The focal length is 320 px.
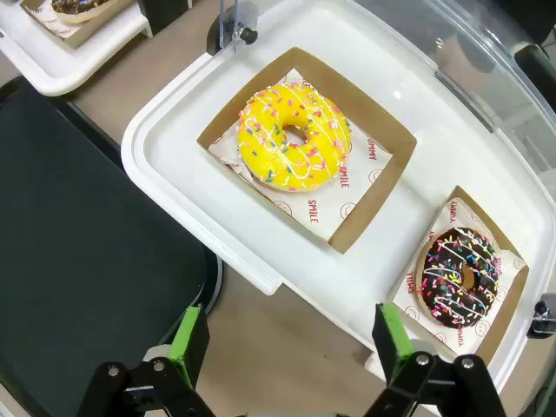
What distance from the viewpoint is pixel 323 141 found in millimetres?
219

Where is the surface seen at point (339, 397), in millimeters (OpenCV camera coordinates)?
(52, 140, 218)

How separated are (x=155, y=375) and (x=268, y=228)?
0.505ft

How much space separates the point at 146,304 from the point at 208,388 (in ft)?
0.264

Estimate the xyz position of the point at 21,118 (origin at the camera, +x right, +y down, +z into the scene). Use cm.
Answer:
(-27.9, -11.1, 25.9)

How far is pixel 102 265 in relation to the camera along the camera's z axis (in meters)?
0.231

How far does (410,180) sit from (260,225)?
138 mm

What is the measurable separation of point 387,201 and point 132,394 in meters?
0.227

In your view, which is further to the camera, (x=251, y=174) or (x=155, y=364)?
(x=251, y=174)

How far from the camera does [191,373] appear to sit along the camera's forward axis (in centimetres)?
10.1

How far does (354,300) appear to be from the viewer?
228mm

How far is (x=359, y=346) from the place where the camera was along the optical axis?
0.740 ft

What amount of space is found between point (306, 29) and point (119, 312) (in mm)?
303

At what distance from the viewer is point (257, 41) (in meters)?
0.260

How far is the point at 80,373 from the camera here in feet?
0.695

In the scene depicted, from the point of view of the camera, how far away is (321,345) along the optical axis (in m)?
0.224

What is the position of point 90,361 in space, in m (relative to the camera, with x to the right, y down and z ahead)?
(-0.151, 0.119, 0.214)

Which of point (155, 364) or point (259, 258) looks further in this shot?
point (259, 258)

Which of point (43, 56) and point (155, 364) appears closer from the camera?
point (155, 364)

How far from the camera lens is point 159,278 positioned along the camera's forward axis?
0.229m

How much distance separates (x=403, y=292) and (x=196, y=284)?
15.9 centimetres
